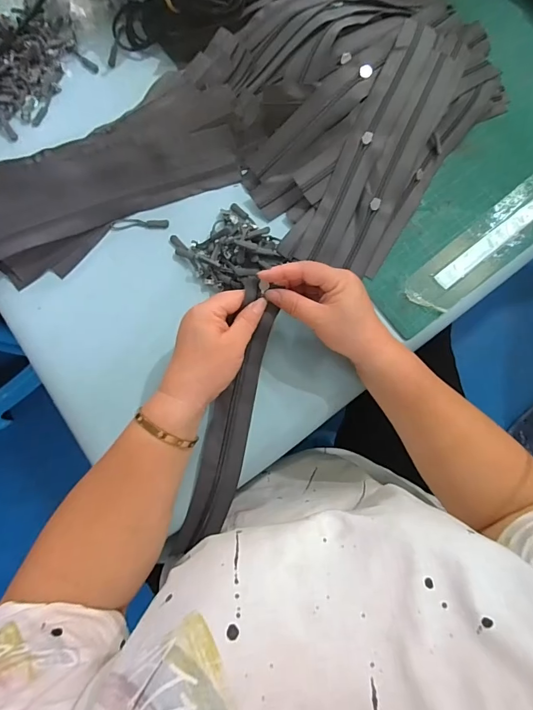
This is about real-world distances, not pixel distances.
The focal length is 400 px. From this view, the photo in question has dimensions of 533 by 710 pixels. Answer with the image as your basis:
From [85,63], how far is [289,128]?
0.950 feet

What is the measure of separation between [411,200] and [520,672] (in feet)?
1.329

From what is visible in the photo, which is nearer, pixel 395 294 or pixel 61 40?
pixel 395 294

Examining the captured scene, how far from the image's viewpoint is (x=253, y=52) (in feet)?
1.396

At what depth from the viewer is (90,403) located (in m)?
0.420

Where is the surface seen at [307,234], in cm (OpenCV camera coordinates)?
(4.7, -13.5, 42.3)

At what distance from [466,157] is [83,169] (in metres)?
0.431

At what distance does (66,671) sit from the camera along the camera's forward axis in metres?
0.278

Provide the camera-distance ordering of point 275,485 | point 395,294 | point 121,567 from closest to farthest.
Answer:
point 121,567 → point 395,294 → point 275,485

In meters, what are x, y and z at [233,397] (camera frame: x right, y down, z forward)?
(-0.031, 0.040, 0.408)

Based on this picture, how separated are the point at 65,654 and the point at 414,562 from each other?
0.234 m

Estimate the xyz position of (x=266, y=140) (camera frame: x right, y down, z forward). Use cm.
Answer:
(0.2, -24.6, 43.5)

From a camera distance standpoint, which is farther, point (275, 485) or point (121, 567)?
point (275, 485)

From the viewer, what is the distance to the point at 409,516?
27.3cm

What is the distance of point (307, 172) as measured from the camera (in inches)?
16.69

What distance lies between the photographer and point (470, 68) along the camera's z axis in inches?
16.50

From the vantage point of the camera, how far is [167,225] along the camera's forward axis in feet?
1.489

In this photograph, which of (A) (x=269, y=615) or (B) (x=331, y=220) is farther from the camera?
(B) (x=331, y=220)

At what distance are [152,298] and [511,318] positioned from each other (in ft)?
3.578

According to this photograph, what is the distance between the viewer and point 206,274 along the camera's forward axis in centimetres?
43.2

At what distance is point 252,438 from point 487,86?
487 mm

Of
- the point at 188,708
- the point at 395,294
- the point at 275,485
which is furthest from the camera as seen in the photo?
the point at 275,485

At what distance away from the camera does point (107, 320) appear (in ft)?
1.443
